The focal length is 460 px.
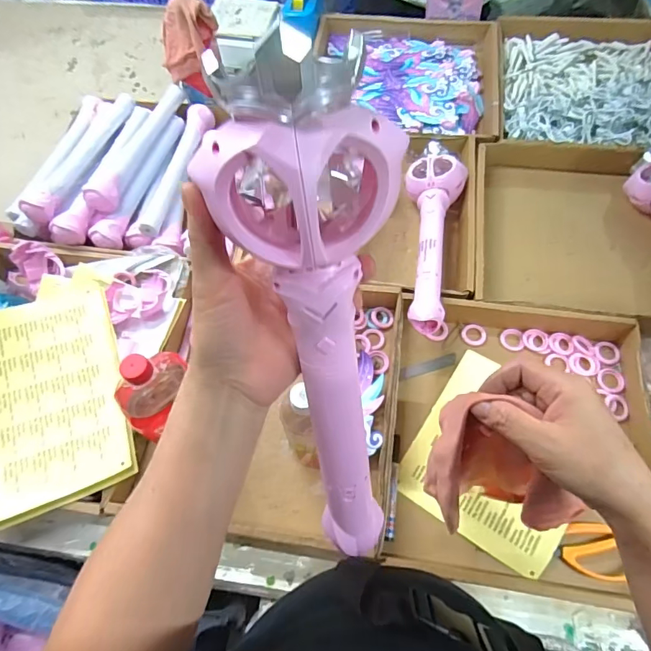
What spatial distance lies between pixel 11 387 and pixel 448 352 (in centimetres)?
62.9

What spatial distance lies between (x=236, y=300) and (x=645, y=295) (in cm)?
73.3

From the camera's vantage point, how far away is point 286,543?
1.807 feet

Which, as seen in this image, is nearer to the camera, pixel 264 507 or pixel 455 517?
pixel 455 517

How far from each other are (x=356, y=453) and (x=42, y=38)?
1.316m

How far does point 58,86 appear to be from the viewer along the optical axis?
1.037 metres

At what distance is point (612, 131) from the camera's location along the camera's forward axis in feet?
2.725

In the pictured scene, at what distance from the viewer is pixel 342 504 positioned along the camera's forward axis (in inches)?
13.89

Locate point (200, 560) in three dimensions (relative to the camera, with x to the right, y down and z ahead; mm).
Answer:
(-78, 147, 288)

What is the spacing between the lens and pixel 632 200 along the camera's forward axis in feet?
2.611

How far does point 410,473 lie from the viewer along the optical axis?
629mm

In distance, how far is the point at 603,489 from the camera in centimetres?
28.9

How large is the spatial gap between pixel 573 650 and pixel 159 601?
0.519 m

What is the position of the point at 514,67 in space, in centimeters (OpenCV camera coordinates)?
(39.6, -54.3, 97.0)

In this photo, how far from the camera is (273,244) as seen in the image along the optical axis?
0.727 ft

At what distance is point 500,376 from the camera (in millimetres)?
350

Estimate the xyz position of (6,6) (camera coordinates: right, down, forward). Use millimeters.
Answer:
(-814, -814, 1178)

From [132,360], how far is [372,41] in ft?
3.003

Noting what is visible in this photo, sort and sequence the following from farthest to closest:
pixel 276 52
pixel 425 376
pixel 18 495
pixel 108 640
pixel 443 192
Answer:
pixel 443 192 → pixel 425 376 → pixel 18 495 → pixel 108 640 → pixel 276 52

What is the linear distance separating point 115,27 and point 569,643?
1.474m

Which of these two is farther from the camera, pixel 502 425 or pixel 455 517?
pixel 455 517

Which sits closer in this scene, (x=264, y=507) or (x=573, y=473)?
(x=573, y=473)

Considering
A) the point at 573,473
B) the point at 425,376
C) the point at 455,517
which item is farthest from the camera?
the point at 425,376
